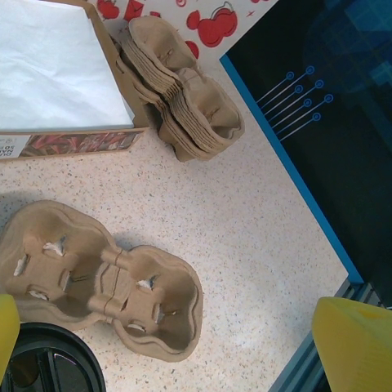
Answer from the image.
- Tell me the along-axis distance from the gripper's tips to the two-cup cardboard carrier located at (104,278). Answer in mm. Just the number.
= 156
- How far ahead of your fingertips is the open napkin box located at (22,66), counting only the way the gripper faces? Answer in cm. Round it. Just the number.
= 32
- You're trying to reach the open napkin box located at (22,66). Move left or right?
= left
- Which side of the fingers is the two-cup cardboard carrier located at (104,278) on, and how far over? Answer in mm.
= left: 55
